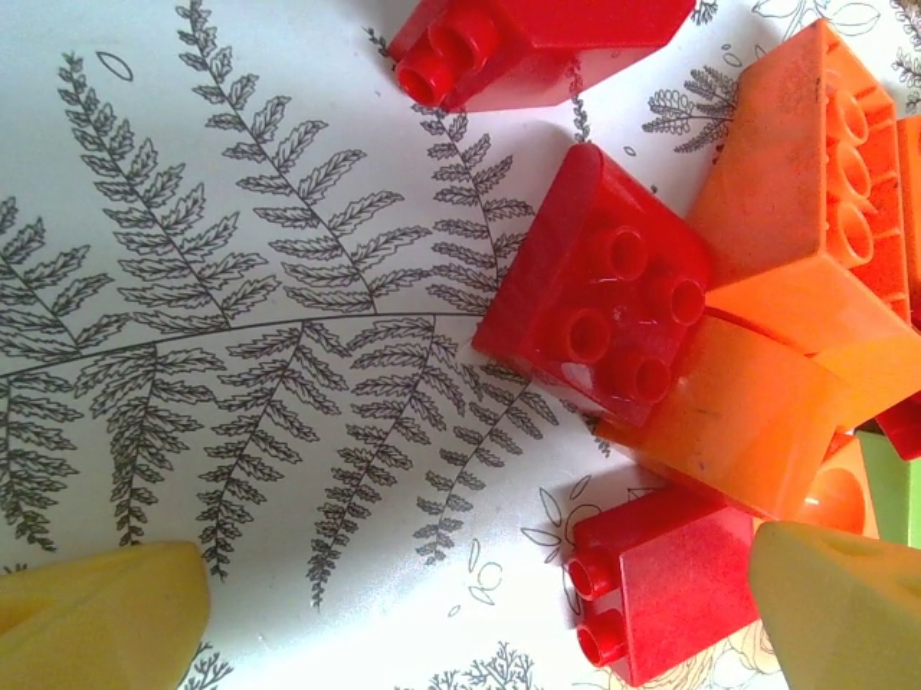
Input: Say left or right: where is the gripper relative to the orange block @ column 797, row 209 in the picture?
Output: left
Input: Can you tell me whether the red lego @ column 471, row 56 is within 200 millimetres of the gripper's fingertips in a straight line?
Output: yes
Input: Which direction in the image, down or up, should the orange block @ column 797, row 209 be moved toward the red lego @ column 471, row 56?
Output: up
